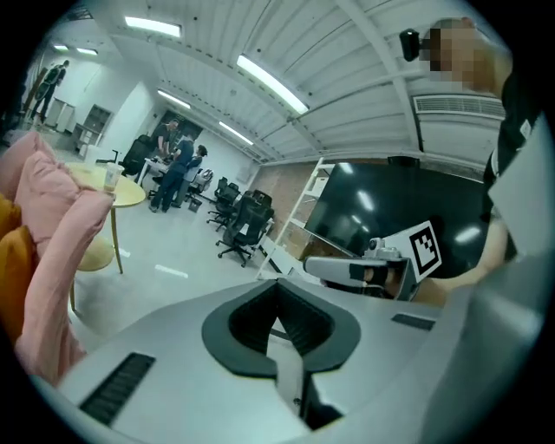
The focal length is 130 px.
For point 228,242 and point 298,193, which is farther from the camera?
point 298,193

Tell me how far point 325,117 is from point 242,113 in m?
2.359

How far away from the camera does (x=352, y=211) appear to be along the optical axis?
0.962 m

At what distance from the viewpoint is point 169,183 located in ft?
5.901

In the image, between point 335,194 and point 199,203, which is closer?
point 335,194

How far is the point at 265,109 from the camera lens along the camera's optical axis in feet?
8.225

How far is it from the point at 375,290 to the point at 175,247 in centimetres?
181.9

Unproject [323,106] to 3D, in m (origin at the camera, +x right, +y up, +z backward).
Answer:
(0.794, 1.925, -1.740)

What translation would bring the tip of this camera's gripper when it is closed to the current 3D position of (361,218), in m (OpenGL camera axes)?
(0.635, 0.063, -0.780)

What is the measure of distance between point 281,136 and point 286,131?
1.244 feet

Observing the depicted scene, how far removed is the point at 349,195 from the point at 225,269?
1.689 meters

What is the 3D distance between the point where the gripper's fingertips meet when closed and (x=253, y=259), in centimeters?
256.9

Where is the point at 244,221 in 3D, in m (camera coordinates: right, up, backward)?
(-0.451, -0.032, -1.856)

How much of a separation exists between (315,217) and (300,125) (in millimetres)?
2309

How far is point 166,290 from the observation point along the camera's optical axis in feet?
2.556

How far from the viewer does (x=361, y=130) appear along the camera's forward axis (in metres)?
1.780

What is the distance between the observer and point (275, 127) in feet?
10.046

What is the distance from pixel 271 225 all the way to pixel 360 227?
8.371 feet

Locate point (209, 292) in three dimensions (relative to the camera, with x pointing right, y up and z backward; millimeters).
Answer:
(-638, -703, -1076)

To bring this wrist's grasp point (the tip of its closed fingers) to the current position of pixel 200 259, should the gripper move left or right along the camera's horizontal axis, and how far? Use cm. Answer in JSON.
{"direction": "left", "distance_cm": 95.1}

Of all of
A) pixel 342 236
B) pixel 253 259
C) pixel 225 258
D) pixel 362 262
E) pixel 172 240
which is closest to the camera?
pixel 362 262

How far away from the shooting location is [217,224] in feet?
10.551

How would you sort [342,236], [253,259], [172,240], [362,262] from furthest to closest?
[253,259] → [172,240] → [342,236] → [362,262]

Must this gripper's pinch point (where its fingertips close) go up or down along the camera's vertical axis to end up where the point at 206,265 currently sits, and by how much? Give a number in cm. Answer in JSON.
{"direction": "down", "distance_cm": 51.7}

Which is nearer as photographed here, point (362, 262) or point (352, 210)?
point (362, 262)

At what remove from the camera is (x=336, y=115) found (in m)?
1.795

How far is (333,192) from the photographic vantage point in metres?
1.158
